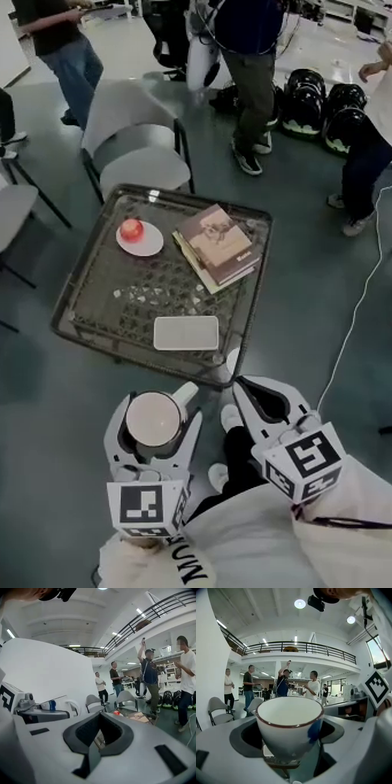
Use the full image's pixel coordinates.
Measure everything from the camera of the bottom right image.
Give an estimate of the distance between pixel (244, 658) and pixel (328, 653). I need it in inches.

184.0

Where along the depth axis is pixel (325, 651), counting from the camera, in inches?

115.1

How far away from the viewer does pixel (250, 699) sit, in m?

1.554

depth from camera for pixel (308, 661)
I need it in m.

2.588

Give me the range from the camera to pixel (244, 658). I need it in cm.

237.6

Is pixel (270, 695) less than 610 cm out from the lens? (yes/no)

yes

